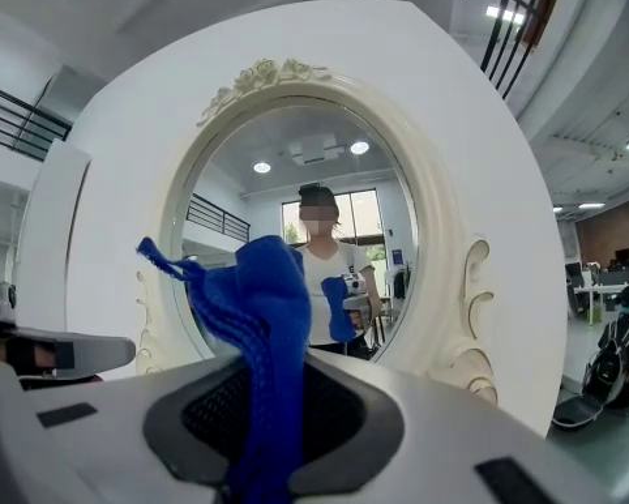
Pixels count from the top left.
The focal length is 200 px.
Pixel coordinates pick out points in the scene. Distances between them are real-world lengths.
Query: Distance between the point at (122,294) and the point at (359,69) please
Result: 27.8 in.
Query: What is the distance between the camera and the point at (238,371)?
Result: 2.4 in.
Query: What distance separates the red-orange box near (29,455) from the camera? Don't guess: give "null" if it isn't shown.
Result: null
